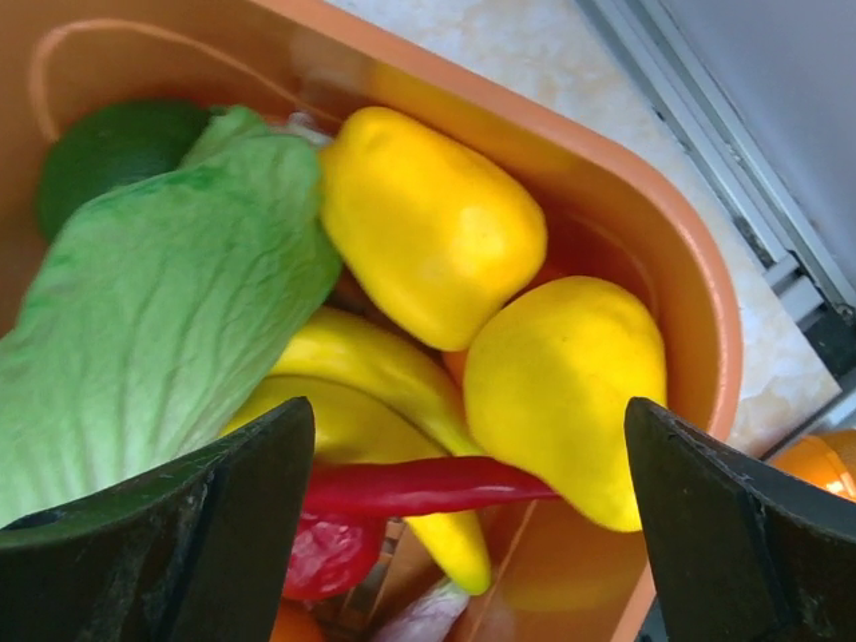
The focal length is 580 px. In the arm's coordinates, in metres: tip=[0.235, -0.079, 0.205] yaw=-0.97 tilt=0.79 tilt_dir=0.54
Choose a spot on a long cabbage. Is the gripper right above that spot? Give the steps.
Long cabbage: at (190, 270)
Going straight down, the gripper lands at: (461, 372)
Offset right in the image ≈ -0.083 m
Offset up in the image ≈ 0.034 m
Image right, in the arm's axes = (cos(yaw), sin(yaw)) = (cos(-0.97), sin(-0.97)) = (0.565, -0.825)
Image up, in the arm's axes = (-sin(yaw), cos(yaw)) = (0.825, 0.565)
Move = offset right × image right + offset up × image up = -0.083 × (0.565, -0.825) + 0.034 × (0.825, 0.565) = (-0.019, 0.088) m
Target = tip + move = (0.235, -0.079) + (-0.019, 0.088) = (0.216, 0.009) m
Length of the move = √((-0.019)² + 0.088²) = 0.090 m
Lined up (within 0.02 m)? 0.090 ≥ 0.02, so no
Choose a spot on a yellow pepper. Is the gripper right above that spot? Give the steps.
Yellow pepper: at (435, 226)
Going straight down, the gripper lands at: (461, 372)
Offset right in the image ≈ -0.009 m
Offset up in the image ≈ 0.050 m
Image right, in the arm's axes = (cos(yaw), sin(yaw)) = (cos(-0.97), sin(-0.97)) = (0.565, -0.825)
Image up, in the arm's axes = (-sin(yaw), cos(yaw)) = (0.825, 0.565)
Move = offset right × image right + offset up × image up = -0.009 × (0.565, -0.825) + 0.050 × (0.825, 0.565) = (0.036, 0.036) m
Target = tip + move = (0.235, -0.079) + (0.036, 0.036) = (0.271, -0.043) m
Length of the move = √(0.036² + 0.036²) = 0.051 m
Lined up (within 0.02 m)? 0.051 ≥ 0.02, so no
